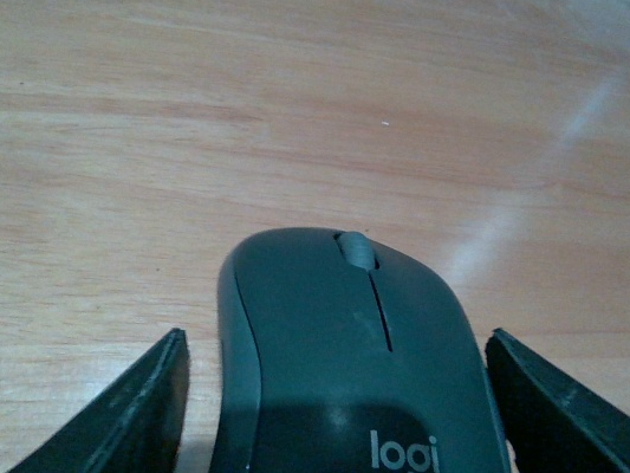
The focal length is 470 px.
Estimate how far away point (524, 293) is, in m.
0.152
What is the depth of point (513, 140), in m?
0.215
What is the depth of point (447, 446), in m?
0.080
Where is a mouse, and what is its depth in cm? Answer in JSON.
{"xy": [358, 407], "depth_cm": 8.2}
